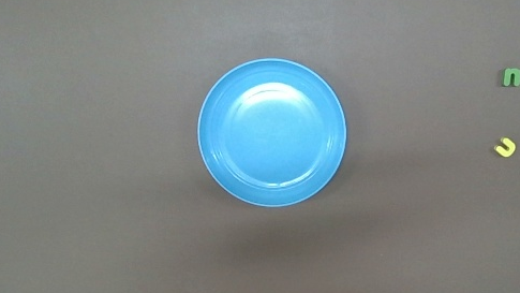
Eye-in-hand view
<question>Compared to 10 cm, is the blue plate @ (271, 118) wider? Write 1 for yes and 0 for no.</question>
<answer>1</answer>
